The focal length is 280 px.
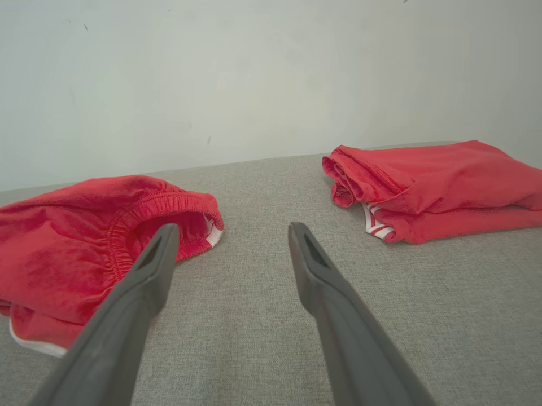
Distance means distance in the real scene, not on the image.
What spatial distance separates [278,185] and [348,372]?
0.986 feet

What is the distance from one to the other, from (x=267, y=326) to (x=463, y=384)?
11.4cm

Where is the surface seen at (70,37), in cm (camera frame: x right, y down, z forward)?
(-38.2, -31.8, 50.0)

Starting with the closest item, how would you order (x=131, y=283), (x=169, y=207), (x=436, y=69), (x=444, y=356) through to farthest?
1. (x=131, y=283)
2. (x=444, y=356)
3. (x=169, y=207)
4. (x=436, y=69)

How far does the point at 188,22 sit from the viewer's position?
0.503 m

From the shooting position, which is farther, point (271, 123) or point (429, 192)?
point (271, 123)

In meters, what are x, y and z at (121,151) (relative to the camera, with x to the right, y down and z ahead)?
(-0.339, -0.119, 0.603)

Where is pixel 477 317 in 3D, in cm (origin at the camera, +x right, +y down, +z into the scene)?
(13.4, 7.4, 18.2)

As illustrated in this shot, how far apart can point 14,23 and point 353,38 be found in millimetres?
640

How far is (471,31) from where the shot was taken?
0.526 m

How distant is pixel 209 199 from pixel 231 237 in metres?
0.044

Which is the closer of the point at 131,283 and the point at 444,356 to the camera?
the point at 131,283

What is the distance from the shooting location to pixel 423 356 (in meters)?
0.163

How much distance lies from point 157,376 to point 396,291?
0.174 metres

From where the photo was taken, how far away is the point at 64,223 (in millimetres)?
169

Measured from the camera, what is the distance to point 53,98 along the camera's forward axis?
0.544 metres

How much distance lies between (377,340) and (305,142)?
0.573 m

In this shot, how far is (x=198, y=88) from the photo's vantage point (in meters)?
0.553

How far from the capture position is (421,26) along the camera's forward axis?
1.711 ft

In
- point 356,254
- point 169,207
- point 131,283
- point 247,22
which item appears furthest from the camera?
point 247,22

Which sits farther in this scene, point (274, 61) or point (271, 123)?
point (271, 123)

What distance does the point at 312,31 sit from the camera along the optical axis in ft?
1.705

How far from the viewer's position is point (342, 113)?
58.6 centimetres
